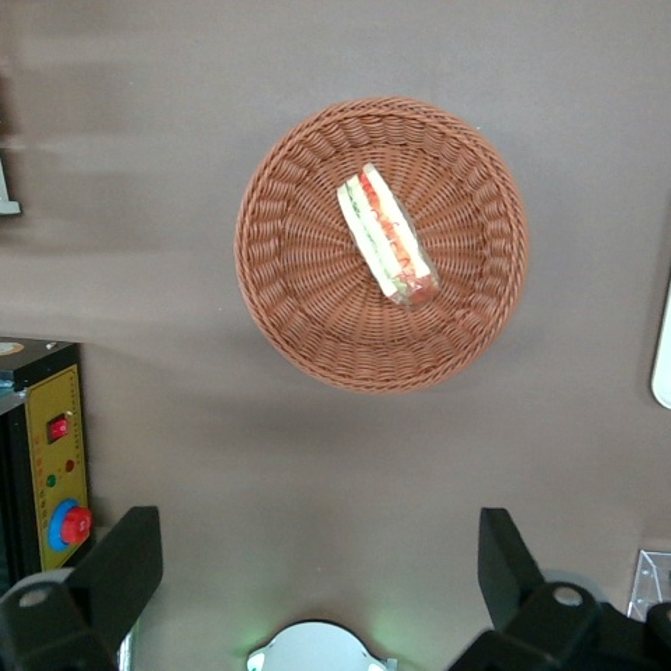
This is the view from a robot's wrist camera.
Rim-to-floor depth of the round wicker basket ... 1.9 in
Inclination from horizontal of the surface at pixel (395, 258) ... 35°
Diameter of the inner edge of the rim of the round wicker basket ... 10.8 in
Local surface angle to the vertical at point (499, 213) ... 26°
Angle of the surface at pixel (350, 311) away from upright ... 90°
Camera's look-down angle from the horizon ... 75°
